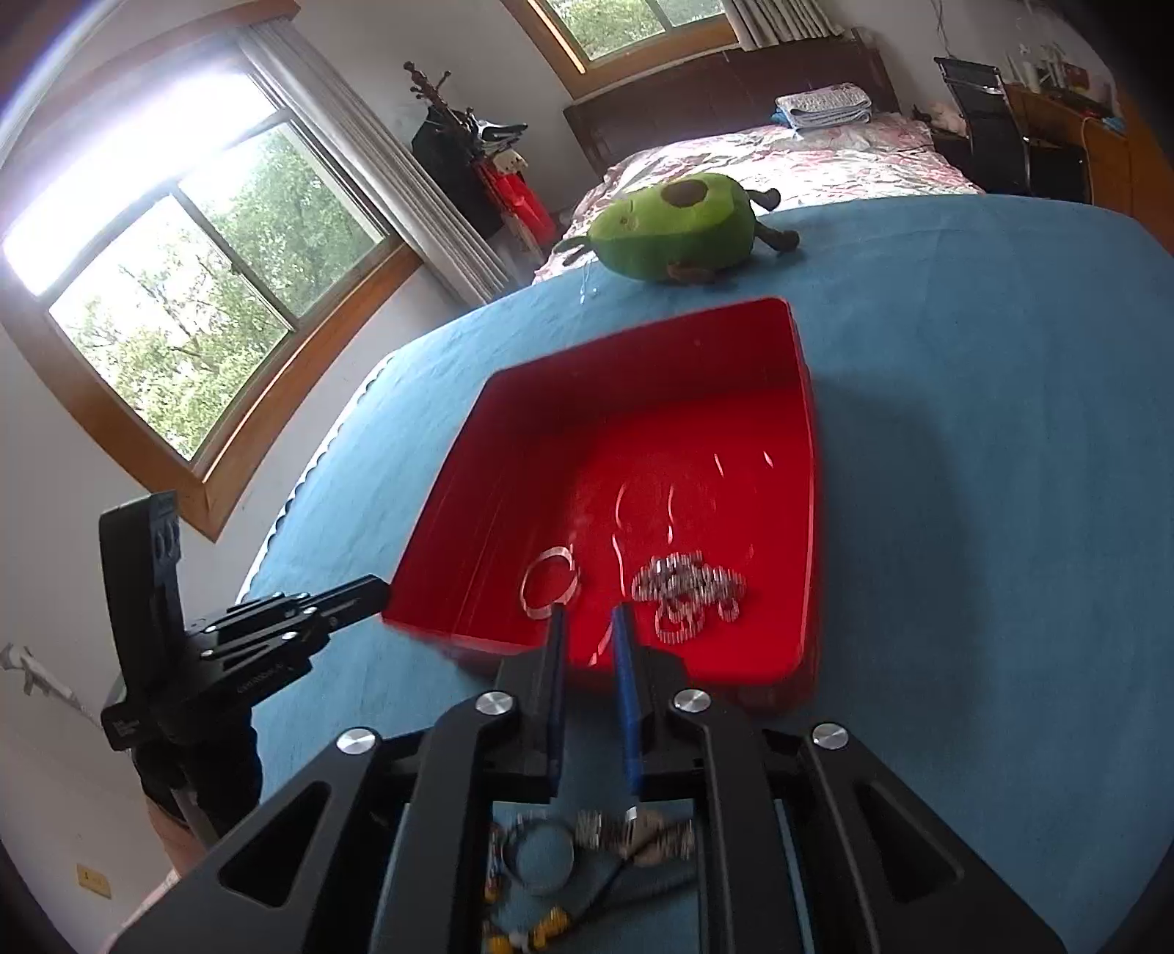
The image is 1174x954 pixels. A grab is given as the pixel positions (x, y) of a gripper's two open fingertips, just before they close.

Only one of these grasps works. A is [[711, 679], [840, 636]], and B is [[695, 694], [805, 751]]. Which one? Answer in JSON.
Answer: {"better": "A", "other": "slips"}

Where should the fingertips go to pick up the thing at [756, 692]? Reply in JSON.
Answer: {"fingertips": [[779, 604], [847, 631]]}

